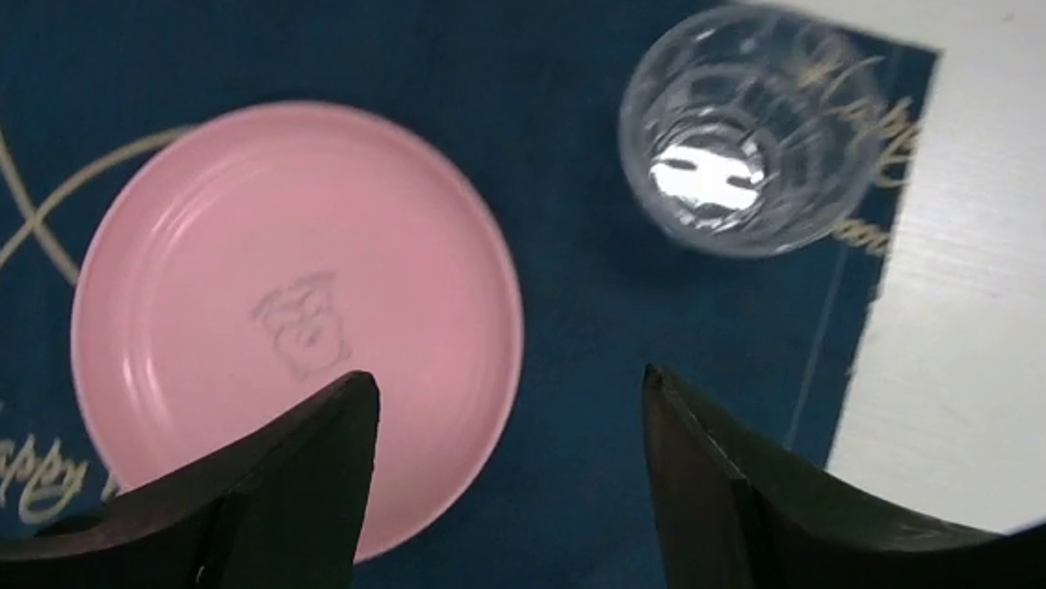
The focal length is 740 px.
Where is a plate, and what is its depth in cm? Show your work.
Pixel: (298, 246)
Opposite edges: (88, 252), (518, 384)
Apparent size = sqrt((518 - 88)^2 + (384 - 252)^2) = 450 px
Actual size: about 19.8 cm
Distance = focal length * actual size / apparent size = 740 * 19.8 / 450 = 32.6 cm
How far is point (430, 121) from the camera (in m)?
0.334
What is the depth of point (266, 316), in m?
0.335
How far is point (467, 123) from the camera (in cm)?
33.3
